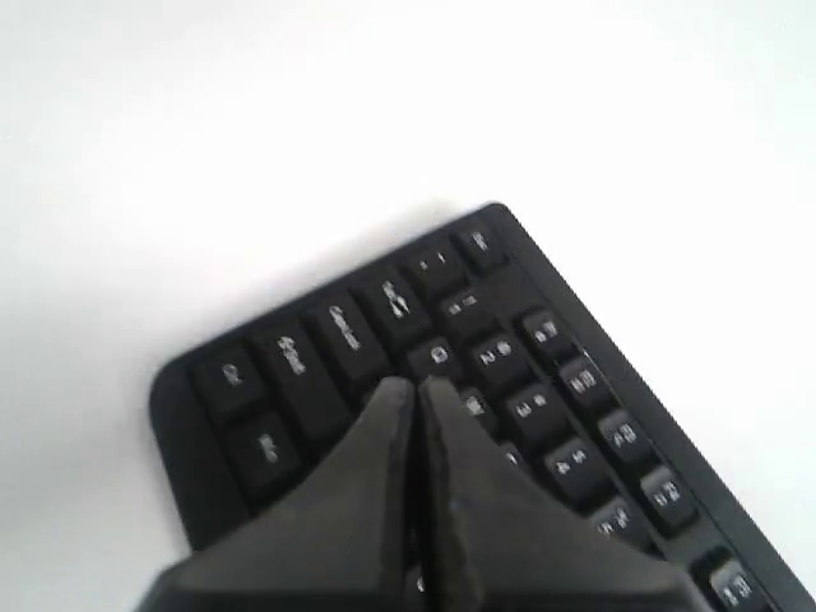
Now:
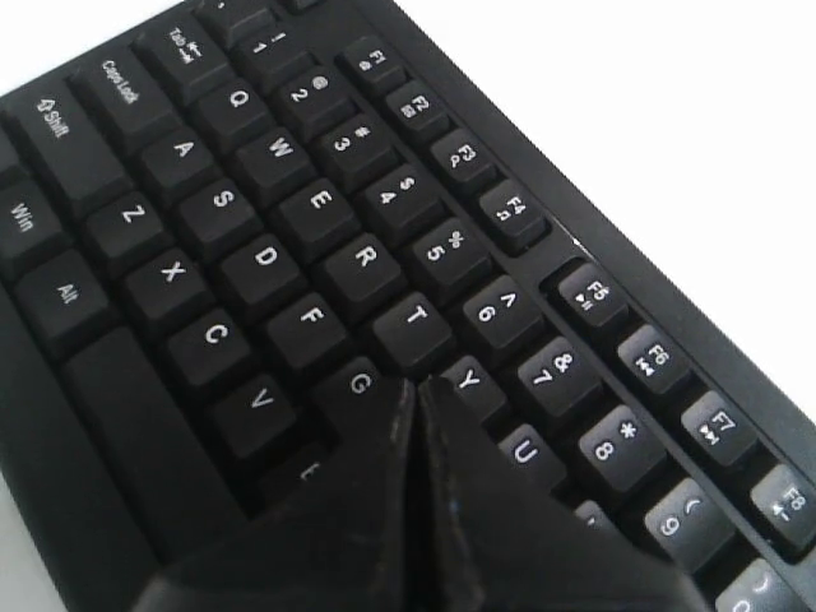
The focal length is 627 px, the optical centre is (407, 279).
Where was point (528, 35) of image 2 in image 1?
[659, 300]
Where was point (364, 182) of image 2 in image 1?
[538, 444]
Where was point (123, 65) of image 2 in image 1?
[348, 315]
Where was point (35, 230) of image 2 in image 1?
[275, 456]
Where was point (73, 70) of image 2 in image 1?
[306, 309]
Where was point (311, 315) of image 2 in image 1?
hidden
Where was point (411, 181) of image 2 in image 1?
[579, 450]
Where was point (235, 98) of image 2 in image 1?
[435, 354]
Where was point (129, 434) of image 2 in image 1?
out of view
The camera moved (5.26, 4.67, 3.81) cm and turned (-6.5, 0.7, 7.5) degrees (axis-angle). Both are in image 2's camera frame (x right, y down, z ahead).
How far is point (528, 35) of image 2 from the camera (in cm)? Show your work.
Same point in image 1: (659, 300)
Lens distortion: small
Without the rotation = (659, 300) rotated by (6.5, -0.7, -7.5) degrees = (647, 196)
Parallax in y = 196 - 35 = 161 px
Pixels from centre = 196 - 279 = -83 px
Depth = (focal length · move down - pixels from centre · move ahead) / parallax = (627 · 4.67 - (-83) · 3.81) / 161 = (2928.09 - (-316.23)) / 161 = 3244.32 / 161 = 20.2 cm
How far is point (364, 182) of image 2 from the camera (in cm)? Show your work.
Same point in image 1: (538, 444)
Lens distortion: small
Without the rotation = (538, 444) rotated by (6.5, -0.7, -7.5) degrees = (543, 352)
Parallax in x = 543 - 364 = 179 px
Pixels from centre = 543 - 407 = 136 px
Depth = (focal length · move right - pixels from centre · move ahead) / parallax = (627 · 5.26 - 136 · 3.81) / 179 = (3298.02 - 518.16) / 179 = 2779.86 / 179 = 15.5 cm
